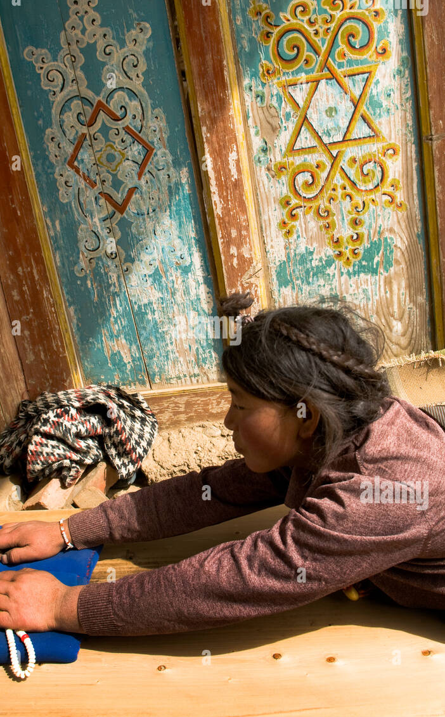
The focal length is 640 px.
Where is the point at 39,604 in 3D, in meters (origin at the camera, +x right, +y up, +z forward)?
(-0.48, -0.64, 1.67)

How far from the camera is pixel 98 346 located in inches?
135

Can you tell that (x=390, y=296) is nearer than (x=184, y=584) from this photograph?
No

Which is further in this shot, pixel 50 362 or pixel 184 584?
pixel 50 362

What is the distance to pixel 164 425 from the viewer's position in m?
3.49

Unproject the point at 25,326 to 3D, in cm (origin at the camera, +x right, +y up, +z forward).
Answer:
(-103, 17, 335)

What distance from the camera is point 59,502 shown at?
9.30 feet

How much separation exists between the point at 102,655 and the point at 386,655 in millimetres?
729

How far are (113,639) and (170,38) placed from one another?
258 cm

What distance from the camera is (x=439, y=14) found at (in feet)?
9.71

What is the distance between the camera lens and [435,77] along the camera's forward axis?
303 centimetres

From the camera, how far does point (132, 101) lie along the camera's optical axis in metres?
3.09

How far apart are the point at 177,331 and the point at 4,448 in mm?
1056

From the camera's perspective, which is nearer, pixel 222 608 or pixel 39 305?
pixel 222 608

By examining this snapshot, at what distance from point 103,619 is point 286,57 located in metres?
2.57

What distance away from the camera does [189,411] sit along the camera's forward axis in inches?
137

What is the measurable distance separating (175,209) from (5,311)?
1.02 metres

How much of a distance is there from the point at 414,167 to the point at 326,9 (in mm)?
836

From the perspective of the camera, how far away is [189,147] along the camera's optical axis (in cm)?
315

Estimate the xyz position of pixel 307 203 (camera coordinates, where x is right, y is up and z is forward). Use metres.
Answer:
(0.42, 0.77, 3.22)

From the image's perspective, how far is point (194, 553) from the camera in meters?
2.05
